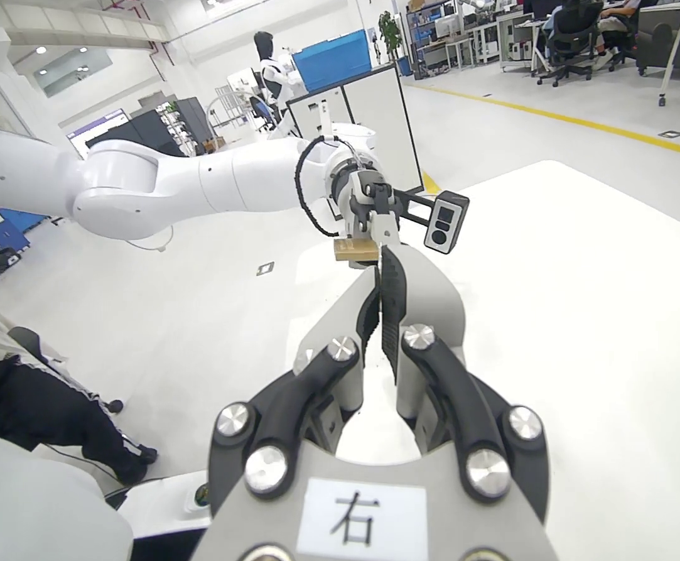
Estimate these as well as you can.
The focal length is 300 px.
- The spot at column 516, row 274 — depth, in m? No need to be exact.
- 0.4 metres.
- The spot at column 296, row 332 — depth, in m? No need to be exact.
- 0.5 metres.
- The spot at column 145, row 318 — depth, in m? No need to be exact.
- 2.4 metres.
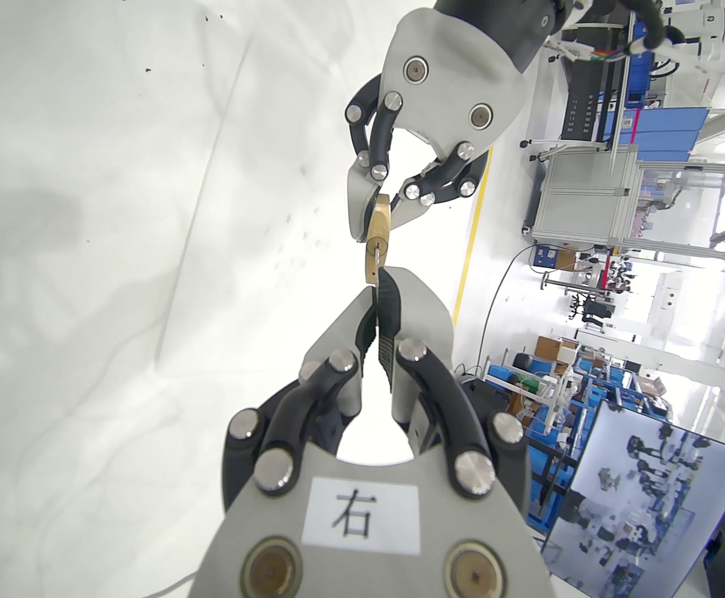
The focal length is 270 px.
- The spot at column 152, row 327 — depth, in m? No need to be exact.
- 0.2 metres.
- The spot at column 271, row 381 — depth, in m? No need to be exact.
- 0.3 metres.
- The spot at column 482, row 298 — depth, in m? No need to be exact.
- 2.5 metres.
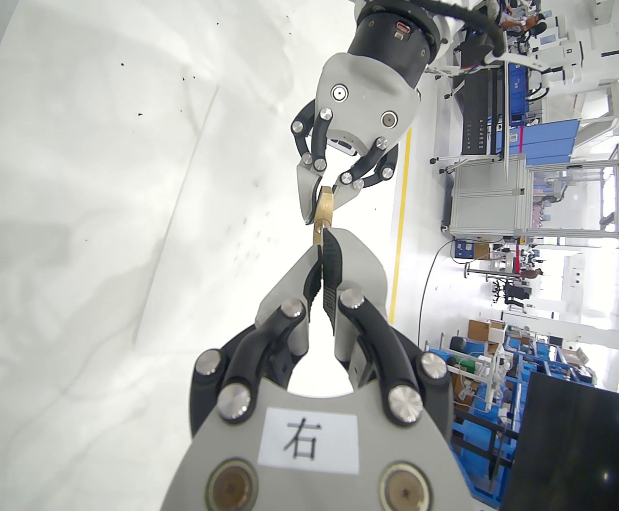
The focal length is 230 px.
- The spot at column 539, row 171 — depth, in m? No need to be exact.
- 2.4 metres.
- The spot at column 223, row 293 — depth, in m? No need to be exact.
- 0.3 metres.
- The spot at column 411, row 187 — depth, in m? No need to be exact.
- 2.3 metres.
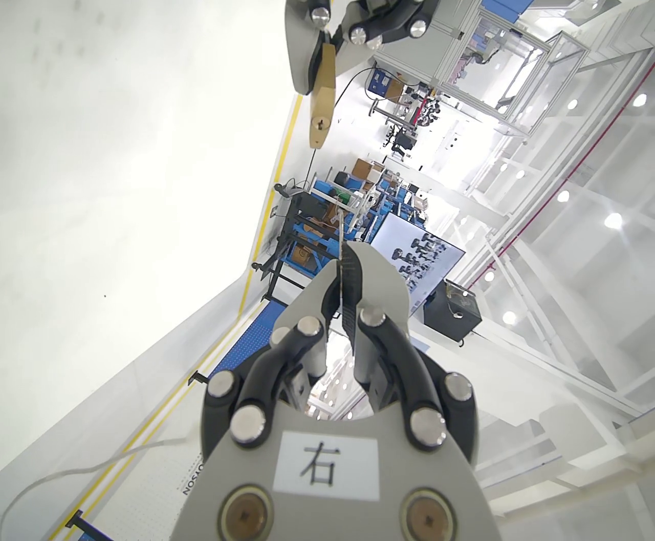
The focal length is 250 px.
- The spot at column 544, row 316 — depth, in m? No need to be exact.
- 3.5 metres.
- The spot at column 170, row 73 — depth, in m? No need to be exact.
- 0.2 metres.
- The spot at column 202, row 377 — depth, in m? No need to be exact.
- 2.8 metres.
